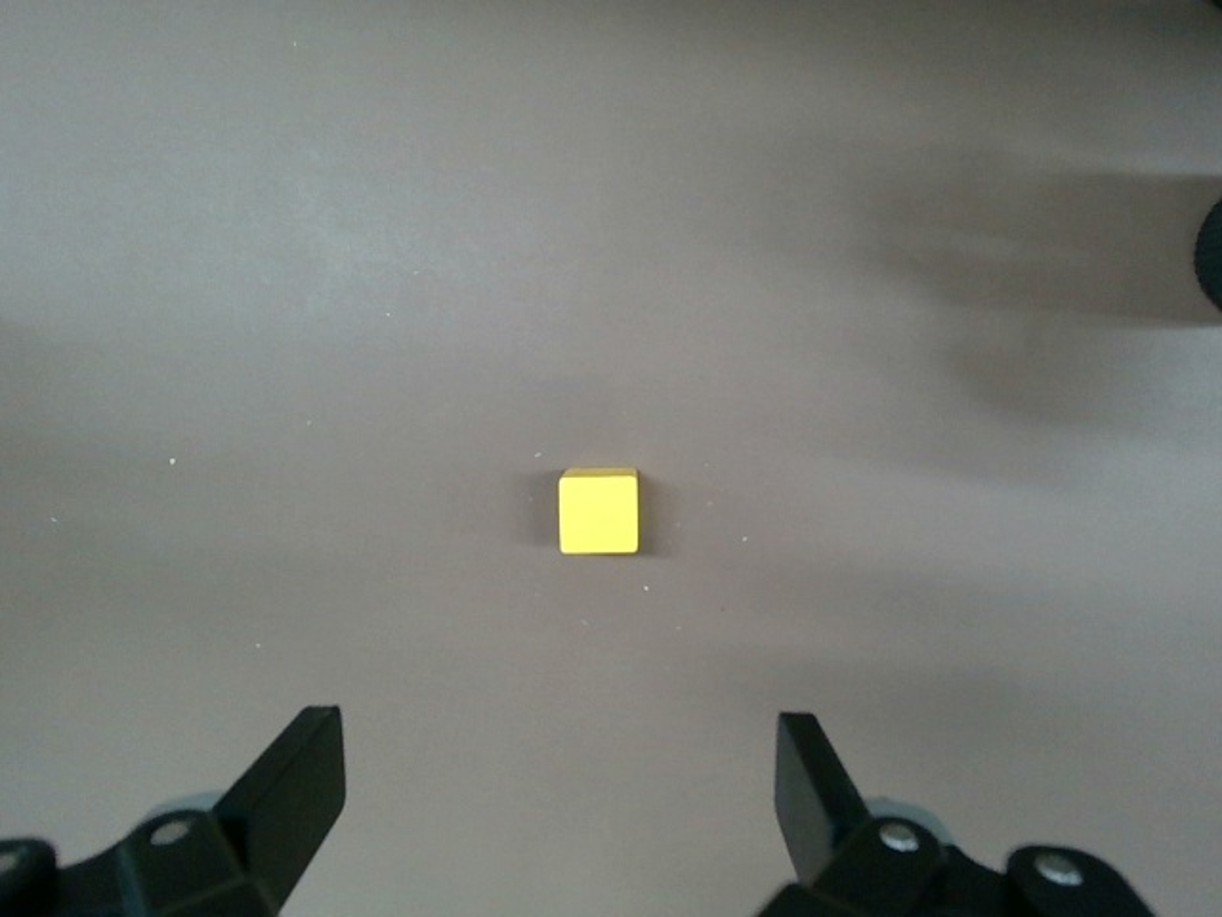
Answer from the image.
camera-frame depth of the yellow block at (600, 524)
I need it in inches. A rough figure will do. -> 19
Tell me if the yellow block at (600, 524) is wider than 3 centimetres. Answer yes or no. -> yes
